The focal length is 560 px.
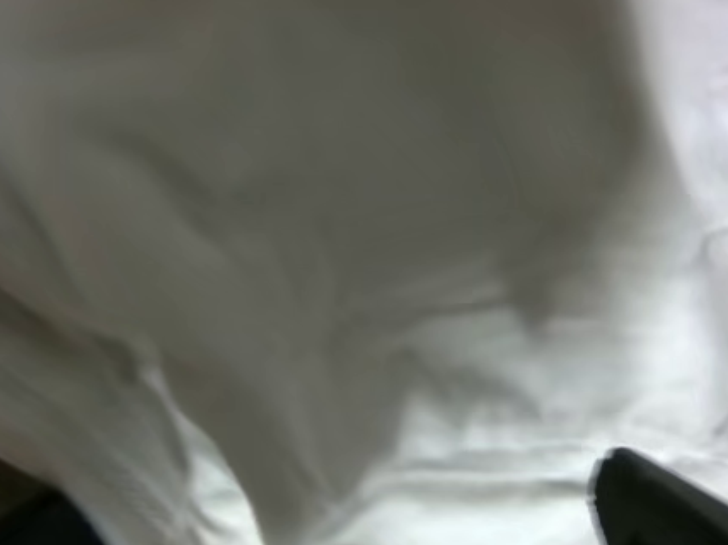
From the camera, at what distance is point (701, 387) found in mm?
141

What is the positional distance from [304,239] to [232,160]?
1.7 centimetres

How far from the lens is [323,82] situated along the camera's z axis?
8.8 cm

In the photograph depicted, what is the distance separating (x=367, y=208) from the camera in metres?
0.096

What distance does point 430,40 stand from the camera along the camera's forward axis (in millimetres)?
93

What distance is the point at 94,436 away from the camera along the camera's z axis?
89 mm

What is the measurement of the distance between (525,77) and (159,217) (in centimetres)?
6.8

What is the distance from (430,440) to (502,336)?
0.026m

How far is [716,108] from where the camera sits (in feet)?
0.392

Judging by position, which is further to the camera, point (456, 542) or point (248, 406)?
point (456, 542)

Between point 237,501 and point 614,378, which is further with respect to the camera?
point 614,378

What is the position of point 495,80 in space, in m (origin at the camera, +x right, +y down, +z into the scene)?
(0.023, -0.034, 0.099)

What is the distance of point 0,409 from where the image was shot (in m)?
0.083

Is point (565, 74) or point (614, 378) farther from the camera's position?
point (614, 378)

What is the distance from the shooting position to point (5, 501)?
86 millimetres

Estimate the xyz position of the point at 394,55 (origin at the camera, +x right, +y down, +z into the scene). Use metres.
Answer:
(0.005, -0.036, 0.091)

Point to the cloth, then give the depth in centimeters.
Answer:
(381, 232), 9.8 centimeters
